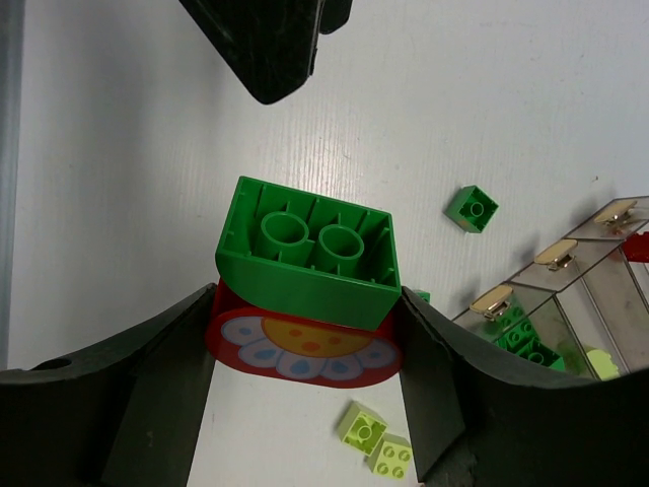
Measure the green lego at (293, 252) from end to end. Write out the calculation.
Actual span ≈ 4.6 cm
Edges: (221, 234), (398, 279)
Span in pixels = √((398 - 221)² + (279 - 234)²) = 183 px
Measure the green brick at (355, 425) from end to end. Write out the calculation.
Actual span ≈ 3.7 cm
Edges: (342, 418), (379, 439)
Span in pixels = √((379 - 342)² + (439 - 418)²) = 43 px
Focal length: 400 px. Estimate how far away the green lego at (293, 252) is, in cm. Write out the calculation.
Depth = focal length · actual span / span in pixels = 400 · 4.6 / 183 = 10.1 cm
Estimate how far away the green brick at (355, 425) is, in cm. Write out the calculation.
Depth = focal length · actual span / span in pixels = 400 · 3.7 / 43 = 34.4 cm
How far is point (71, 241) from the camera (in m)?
0.31
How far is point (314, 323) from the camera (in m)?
0.11
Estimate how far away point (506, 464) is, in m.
0.06
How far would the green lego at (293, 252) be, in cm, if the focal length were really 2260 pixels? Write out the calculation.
Depth = focal length · actual span / span in pixels = 2260 · 4.6 / 183 = 56.8 cm
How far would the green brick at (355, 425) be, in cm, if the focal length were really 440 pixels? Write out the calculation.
Depth = focal length · actual span / span in pixels = 440 · 3.7 / 43 = 37.9 cm
